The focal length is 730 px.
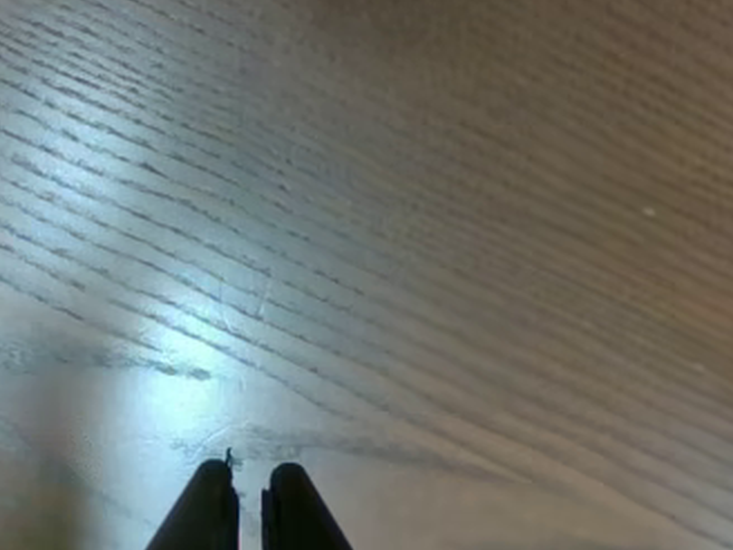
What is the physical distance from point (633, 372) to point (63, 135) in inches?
7.15

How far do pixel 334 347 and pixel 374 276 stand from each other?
27mm

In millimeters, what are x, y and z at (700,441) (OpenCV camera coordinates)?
(106, 53, 256)

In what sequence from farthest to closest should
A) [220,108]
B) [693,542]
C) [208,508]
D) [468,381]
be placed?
[693,542], [468,381], [220,108], [208,508]

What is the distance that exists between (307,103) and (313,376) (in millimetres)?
85

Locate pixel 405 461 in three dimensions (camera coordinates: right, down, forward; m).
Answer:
(0.012, 0.061, 0.245)

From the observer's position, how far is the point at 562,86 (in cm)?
18.9

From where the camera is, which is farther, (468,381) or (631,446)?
(631,446)

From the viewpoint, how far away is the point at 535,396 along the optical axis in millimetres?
238

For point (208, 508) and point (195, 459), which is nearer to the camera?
point (208, 508)

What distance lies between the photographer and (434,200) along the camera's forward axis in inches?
7.87

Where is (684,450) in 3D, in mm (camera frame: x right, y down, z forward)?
(102, 57, 257)

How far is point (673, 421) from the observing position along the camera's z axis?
25.0 cm

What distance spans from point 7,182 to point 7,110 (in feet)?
0.07

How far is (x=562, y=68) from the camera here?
187mm

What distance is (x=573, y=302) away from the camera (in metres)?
0.22

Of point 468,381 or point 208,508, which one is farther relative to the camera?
point 468,381

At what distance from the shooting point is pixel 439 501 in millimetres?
256

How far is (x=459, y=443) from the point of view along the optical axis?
24.4 cm

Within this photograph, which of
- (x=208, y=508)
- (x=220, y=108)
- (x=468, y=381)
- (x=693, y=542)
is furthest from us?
(x=693, y=542)

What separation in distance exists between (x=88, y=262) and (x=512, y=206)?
4.63 inches

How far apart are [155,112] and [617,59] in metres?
0.12

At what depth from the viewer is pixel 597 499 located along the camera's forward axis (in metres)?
0.26
